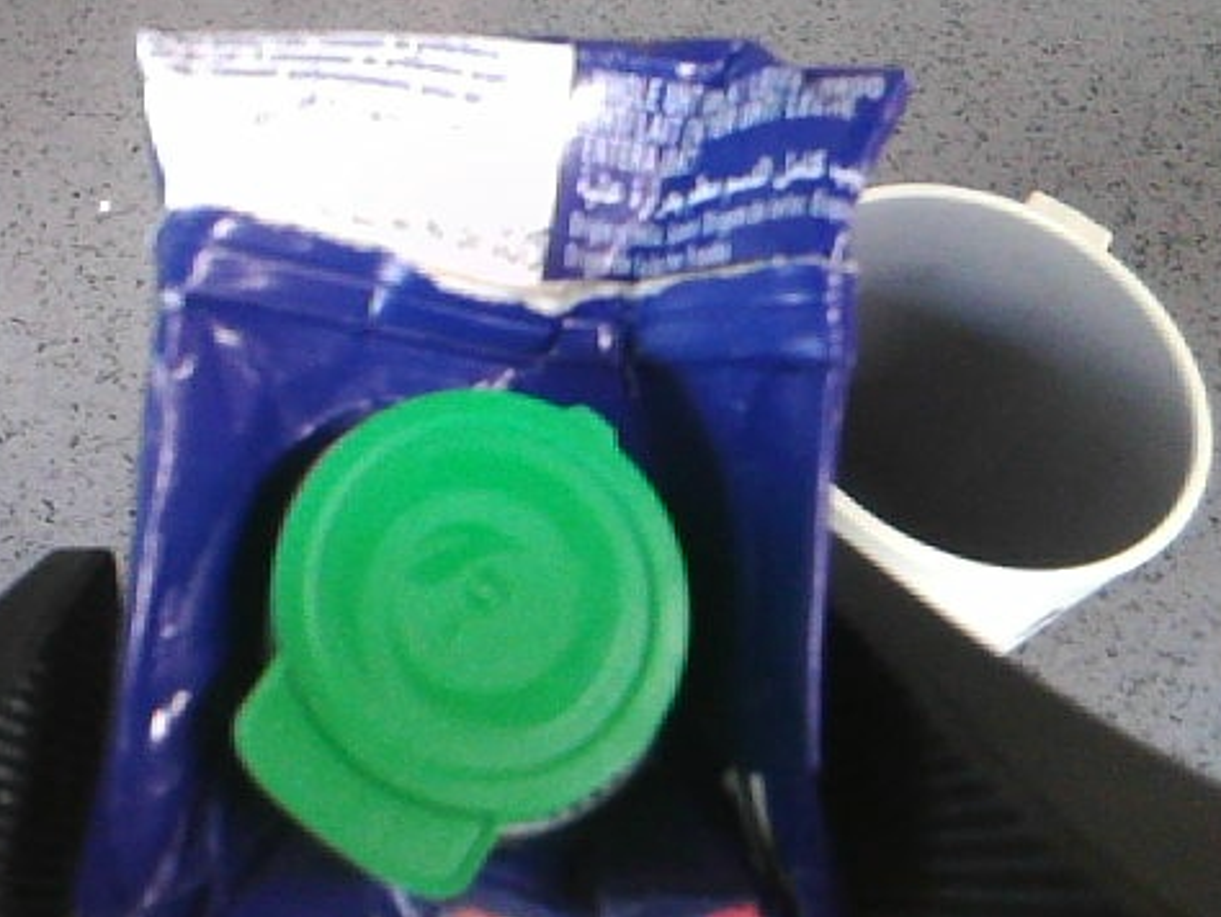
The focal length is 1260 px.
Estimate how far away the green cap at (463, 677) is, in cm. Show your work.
True size: about 3.3 cm
Endpoints: (414, 889), (528, 397)
Size in the image = sqrt((528 - 414)^2 + (889 - 397)^2) = 505 px
Distance = focal length * true size / size in the image = 1260 * 3.3 / 505 = 8.2 cm
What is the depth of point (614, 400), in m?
0.100
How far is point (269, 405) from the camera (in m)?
0.094
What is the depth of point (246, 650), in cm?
9.3
